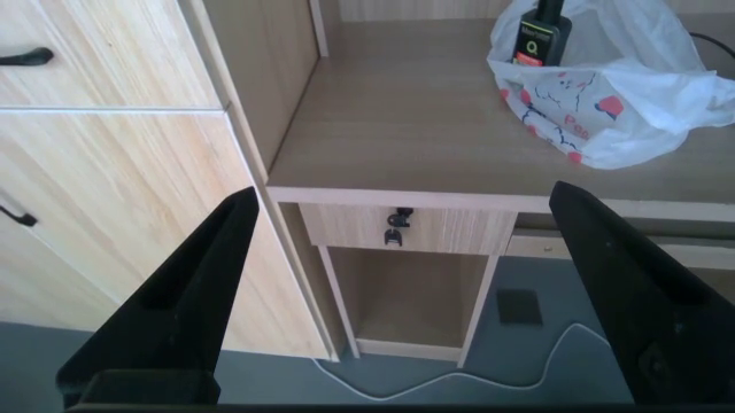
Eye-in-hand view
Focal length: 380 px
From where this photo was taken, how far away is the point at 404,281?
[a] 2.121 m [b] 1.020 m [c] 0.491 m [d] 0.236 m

[b]

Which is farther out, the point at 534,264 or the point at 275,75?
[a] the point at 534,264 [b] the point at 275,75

[a]

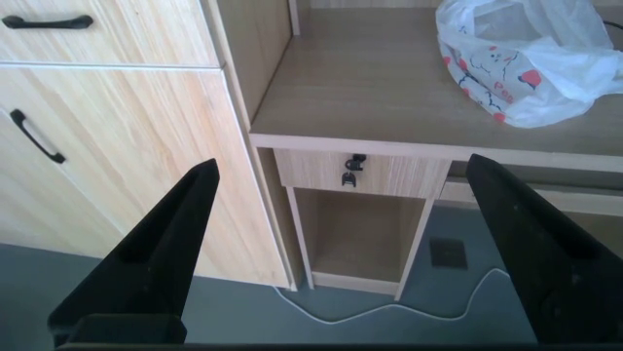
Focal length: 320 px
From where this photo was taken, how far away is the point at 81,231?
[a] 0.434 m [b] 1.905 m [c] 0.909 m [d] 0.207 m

[c]

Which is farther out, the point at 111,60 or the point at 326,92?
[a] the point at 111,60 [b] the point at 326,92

[b]

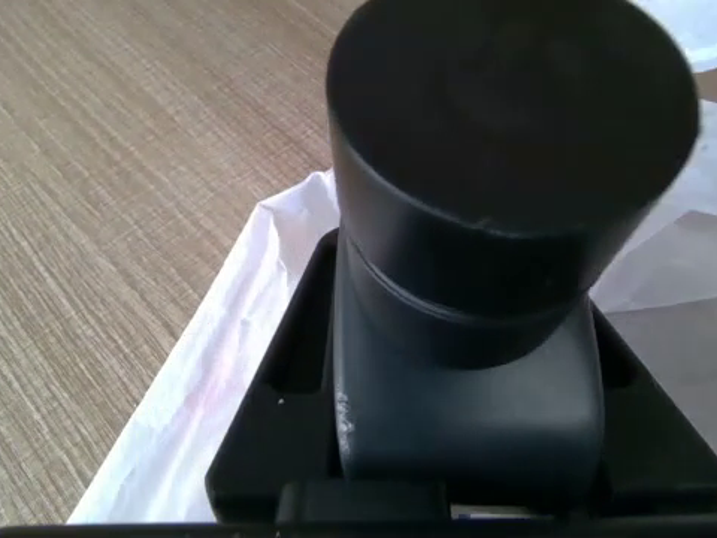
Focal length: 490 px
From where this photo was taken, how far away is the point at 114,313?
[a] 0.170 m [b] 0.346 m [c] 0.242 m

[a]

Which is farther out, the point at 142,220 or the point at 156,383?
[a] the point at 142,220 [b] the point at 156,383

[a]

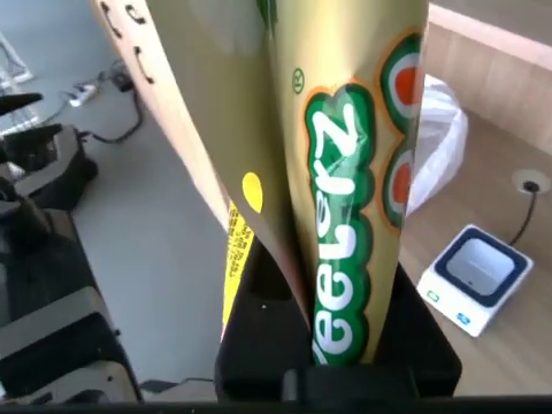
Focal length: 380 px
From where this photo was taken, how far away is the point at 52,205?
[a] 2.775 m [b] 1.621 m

[b]

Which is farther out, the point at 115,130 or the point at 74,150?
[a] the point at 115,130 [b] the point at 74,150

[a]

